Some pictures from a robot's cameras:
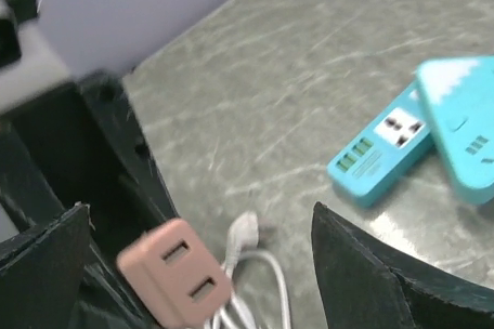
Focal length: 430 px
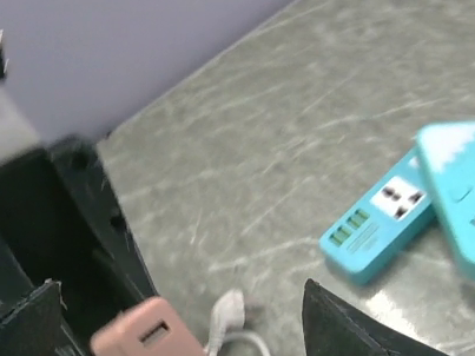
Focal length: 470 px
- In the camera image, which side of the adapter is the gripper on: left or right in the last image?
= left
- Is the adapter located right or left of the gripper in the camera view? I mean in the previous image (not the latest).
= right
